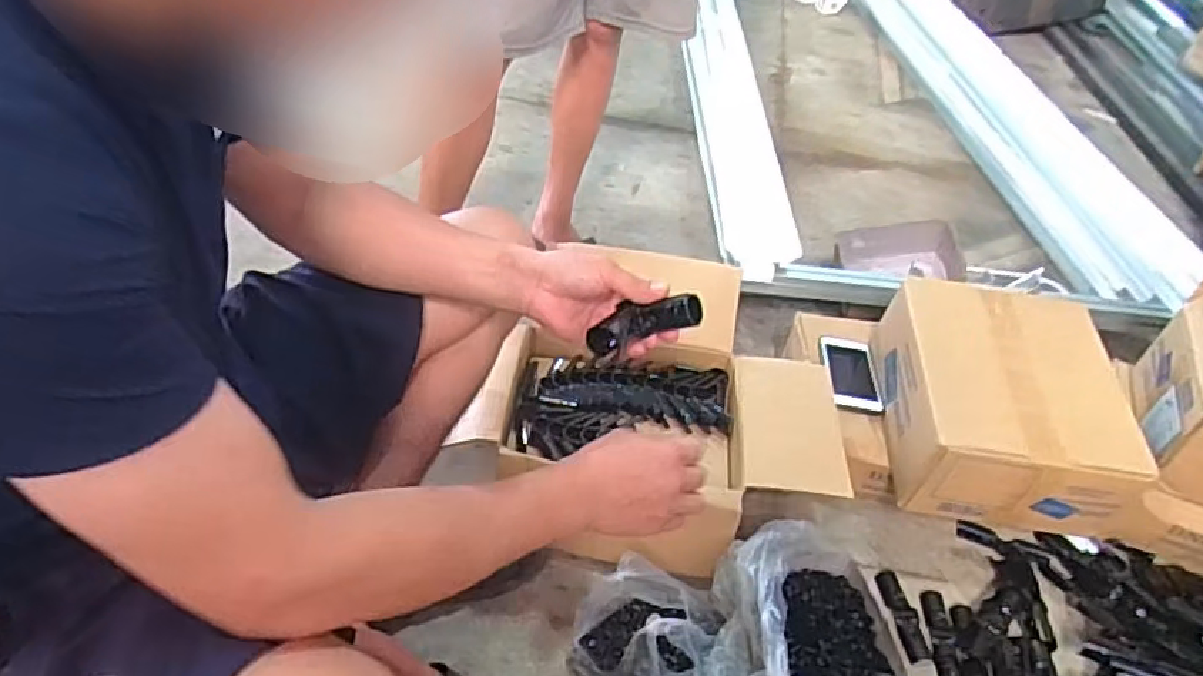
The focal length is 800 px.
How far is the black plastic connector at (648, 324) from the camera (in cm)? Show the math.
Edge pixels: (585, 341), (700, 299)
Actual size ≈ 11.3 cm
Size in pixels = √((700 − 585)² + (341 − 299)²) = 122 px
Distance = focal length × actual size ÷ size in pixels = 800 × 11.3 ÷ 122 = 74.1 cm
